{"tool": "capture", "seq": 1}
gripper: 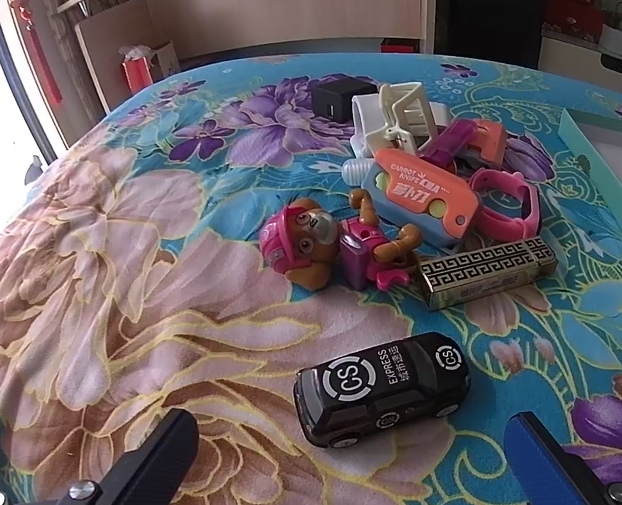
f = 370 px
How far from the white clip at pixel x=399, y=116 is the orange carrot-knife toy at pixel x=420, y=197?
6.5 cm
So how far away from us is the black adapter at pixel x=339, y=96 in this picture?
30.7 cm
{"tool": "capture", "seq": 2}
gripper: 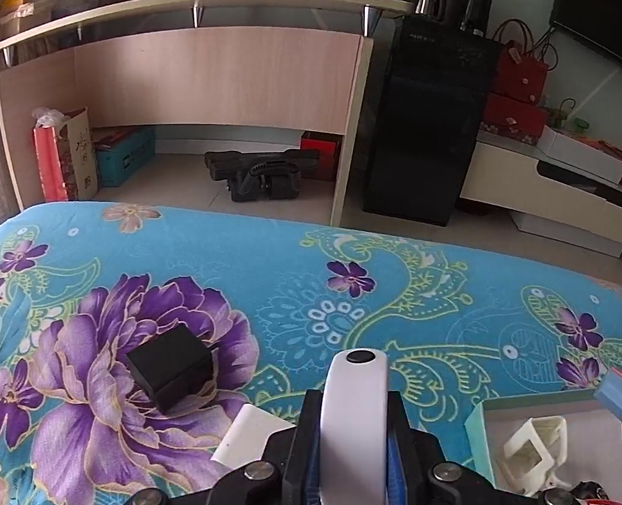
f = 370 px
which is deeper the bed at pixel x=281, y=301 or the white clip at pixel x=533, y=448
the bed
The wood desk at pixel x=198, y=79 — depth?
124.9 cm
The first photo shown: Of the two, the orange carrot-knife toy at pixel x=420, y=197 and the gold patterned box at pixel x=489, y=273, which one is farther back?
the orange carrot-knife toy
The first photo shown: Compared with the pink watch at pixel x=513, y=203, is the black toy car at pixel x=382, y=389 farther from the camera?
no
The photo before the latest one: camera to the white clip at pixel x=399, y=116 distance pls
22.3 cm
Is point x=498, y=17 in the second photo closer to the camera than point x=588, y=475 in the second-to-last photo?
no
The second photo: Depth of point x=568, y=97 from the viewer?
123.9 cm
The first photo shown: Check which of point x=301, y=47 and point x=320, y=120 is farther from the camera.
point x=301, y=47
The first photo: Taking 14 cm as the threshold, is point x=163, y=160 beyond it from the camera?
yes
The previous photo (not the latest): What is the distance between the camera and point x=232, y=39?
141.6 cm
